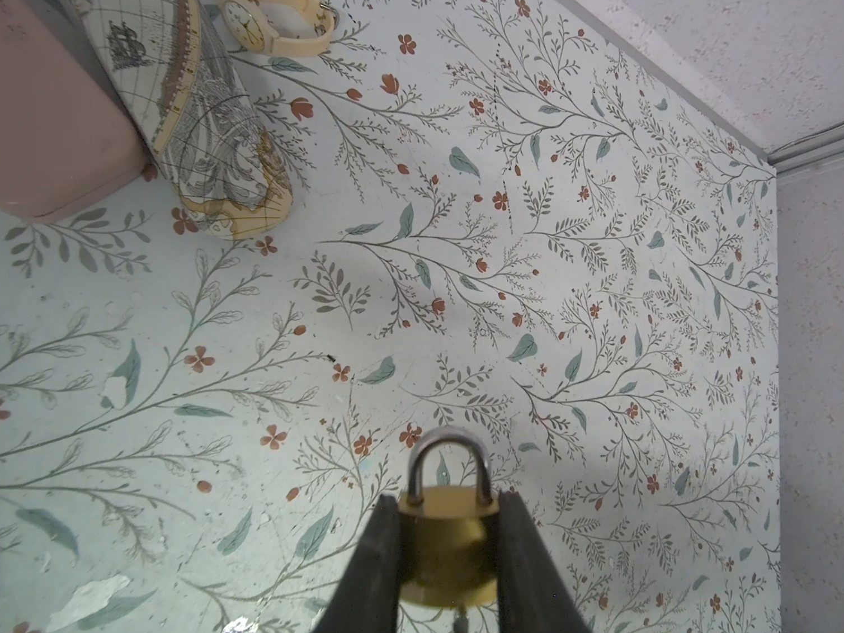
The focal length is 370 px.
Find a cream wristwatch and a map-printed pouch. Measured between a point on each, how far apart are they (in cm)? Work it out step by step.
Cream wristwatch: at (271, 20), depth: about 25.6 cm
Map-printed pouch: at (209, 124), depth: about 20.7 cm
Offset across the image: about 8.9 cm
Depth offset = 25.6 - 20.7 = 4.9 cm
Distance = sqrt(offset across the image^2 + depth offset^2) = sqrt(8.9^2 + 4.9^2) = 10.2 cm
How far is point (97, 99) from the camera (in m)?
0.189
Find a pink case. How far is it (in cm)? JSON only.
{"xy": [35, 113], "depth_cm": 17.9}
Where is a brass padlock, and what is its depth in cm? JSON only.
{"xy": [446, 543], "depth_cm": 7.6}
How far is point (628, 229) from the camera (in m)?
0.415
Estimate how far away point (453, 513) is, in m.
0.083
